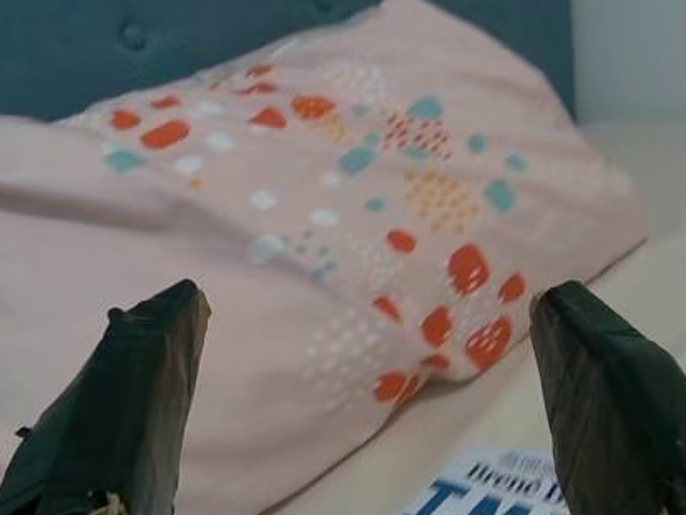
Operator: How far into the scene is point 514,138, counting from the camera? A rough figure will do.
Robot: 57 centimeters
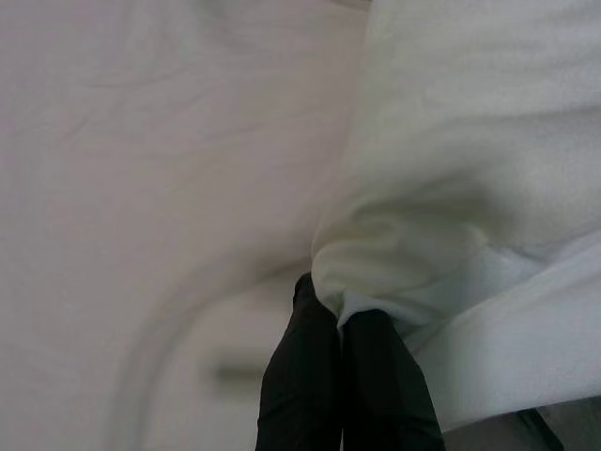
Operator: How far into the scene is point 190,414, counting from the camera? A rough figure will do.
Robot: 15 centimeters
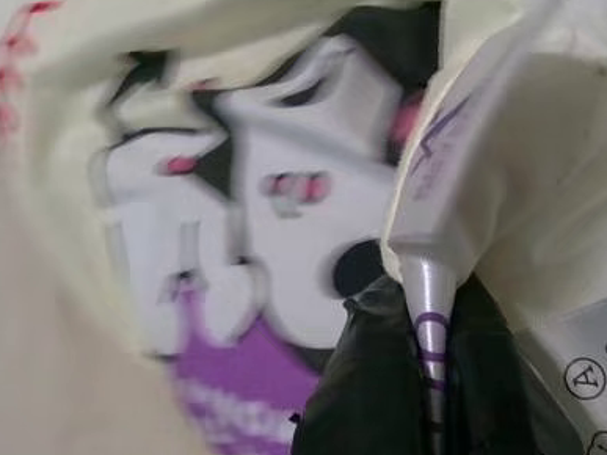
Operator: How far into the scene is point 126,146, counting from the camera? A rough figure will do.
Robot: 22 centimeters
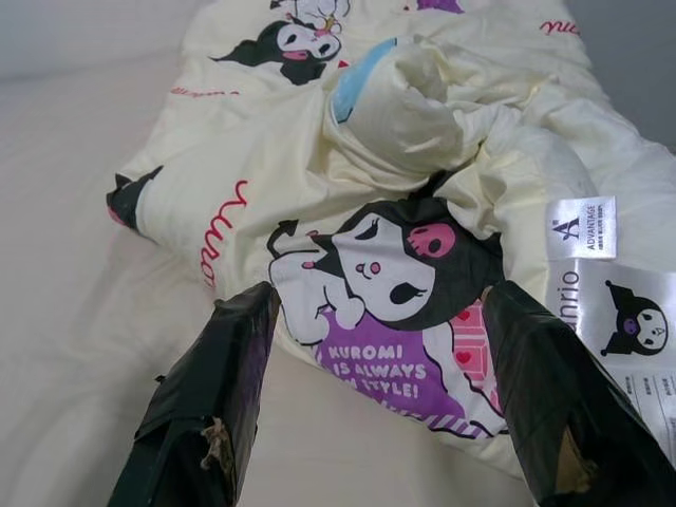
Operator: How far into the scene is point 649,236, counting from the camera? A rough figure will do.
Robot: 23 centimeters
